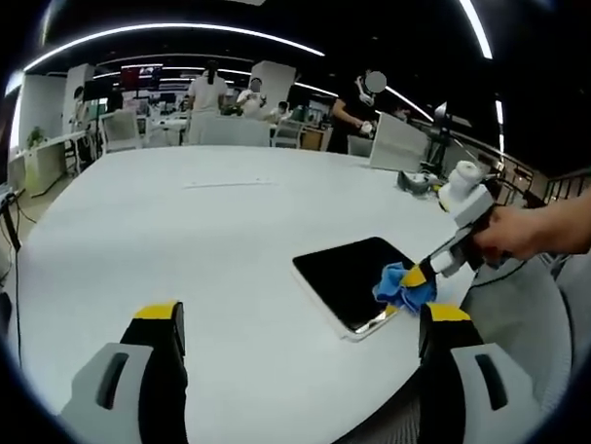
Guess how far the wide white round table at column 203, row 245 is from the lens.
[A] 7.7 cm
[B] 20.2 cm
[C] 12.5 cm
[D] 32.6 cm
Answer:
D
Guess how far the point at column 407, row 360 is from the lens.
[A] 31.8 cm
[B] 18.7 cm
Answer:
B
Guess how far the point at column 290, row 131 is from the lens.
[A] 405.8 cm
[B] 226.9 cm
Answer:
A
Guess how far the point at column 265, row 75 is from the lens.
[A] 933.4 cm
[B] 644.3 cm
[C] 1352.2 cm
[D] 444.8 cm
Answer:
D
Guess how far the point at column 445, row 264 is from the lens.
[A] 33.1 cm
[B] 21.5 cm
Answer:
B
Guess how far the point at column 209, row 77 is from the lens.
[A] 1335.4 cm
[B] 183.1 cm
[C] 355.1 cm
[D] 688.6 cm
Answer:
B
